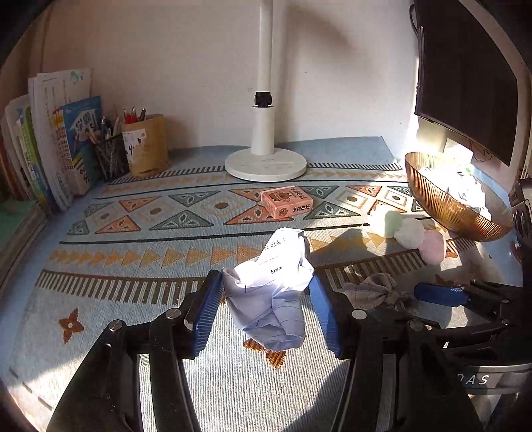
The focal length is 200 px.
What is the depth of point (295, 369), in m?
0.12
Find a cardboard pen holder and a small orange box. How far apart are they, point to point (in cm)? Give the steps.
Cardboard pen holder: at (145, 138), depth ≈ 32.0 cm
Small orange box: at (281, 201), depth ≈ 25.1 cm
Offset in the image plane ≈ 28.3 cm
Depth offset = 32.0 − 25.1 = 6.9 cm
Straight-line distance = √(offset in the image plane² + depth offset²) = √(28.3² + 6.9²) = 29.1 cm
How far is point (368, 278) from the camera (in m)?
0.18
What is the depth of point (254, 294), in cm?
11.8
